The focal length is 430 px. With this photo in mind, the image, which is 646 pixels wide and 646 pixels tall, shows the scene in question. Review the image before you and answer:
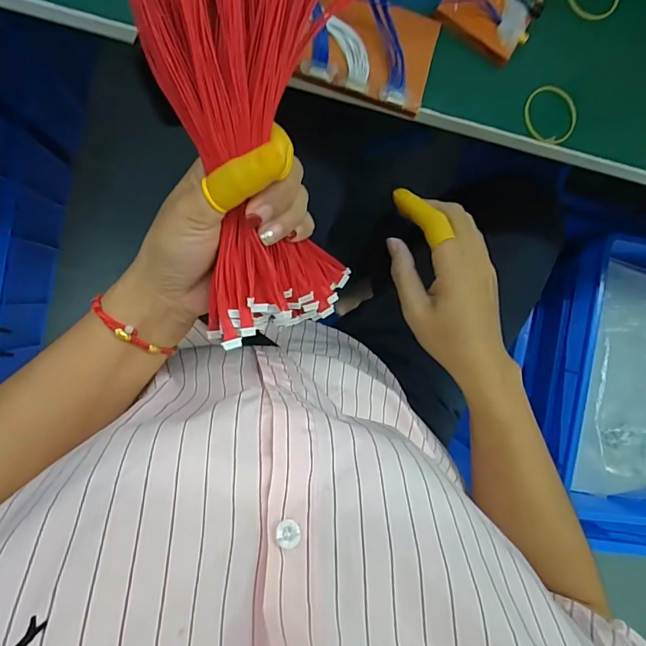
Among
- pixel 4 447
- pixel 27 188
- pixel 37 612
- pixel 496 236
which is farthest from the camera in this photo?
pixel 27 188

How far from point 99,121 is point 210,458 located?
104.5cm

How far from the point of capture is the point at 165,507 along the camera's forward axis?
0.606 feet

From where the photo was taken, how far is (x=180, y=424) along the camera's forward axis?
216 mm

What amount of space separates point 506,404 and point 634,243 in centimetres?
75.5

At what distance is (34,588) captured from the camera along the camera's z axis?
159mm

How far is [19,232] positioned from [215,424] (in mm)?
770

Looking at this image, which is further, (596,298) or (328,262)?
(596,298)

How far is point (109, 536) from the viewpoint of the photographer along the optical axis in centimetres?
17.3

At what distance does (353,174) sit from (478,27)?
1.364 feet

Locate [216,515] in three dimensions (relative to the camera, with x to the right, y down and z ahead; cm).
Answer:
(-4.7, 8.4, 19.0)

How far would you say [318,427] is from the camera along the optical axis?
238 millimetres

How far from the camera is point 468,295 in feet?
1.064

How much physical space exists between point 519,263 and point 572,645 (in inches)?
19.12

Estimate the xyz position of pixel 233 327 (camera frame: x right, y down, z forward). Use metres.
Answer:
(-0.056, 0.003, 0.269)

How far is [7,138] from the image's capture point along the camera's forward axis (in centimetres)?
74.1

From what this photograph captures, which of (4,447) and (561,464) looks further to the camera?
(561,464)

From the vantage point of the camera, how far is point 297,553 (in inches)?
7.60

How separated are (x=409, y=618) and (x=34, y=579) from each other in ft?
0.492

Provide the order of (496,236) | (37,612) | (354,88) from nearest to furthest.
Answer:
(37,612) → (354,88) → (496,236)

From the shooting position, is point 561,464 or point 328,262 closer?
point 328,262

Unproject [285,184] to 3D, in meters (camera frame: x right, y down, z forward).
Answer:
(-0.022, -0.080, 0.250)

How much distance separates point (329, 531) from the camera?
0.200 metres
